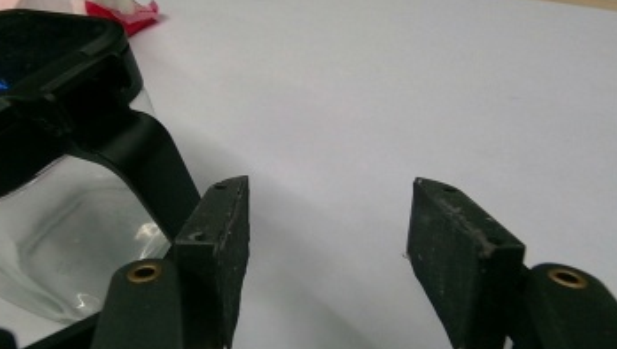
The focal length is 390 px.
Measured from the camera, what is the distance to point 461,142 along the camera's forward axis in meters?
0.203

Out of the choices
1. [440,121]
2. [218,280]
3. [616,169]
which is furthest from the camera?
[440,121]

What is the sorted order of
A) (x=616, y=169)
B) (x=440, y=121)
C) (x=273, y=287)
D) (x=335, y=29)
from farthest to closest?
(x=335, y=29)
(x=440, y=121)
(x=616, y=169)
(x=273, y=287)

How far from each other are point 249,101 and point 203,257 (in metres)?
0.192

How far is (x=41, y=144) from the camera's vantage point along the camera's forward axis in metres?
0.099

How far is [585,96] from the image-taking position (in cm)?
22.4

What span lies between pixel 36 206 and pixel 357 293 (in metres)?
0.111

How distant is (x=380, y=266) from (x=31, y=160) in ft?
0.401

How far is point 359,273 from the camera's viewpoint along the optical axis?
0.496 ft

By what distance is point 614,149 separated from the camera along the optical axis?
0.191 meters

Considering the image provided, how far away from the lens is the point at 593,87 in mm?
229

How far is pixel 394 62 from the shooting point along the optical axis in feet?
0.886

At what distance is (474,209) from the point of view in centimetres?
8.2

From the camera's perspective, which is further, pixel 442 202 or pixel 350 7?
pixel 350 7

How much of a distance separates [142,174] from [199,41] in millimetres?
257

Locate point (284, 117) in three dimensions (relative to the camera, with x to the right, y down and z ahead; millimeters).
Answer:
(-15, -34, 232)

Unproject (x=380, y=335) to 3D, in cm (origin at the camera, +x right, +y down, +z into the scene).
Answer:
(2.5, 5.6, 13.3)

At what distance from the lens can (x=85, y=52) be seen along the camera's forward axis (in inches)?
4.06

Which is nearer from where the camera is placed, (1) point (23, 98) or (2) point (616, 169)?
(1) point (23, 98)

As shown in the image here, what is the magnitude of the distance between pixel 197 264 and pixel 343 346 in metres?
0.083

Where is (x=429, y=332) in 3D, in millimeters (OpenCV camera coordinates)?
(41, 54, 132)

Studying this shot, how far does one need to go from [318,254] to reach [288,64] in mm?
168

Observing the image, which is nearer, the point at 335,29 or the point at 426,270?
the point at 426,270
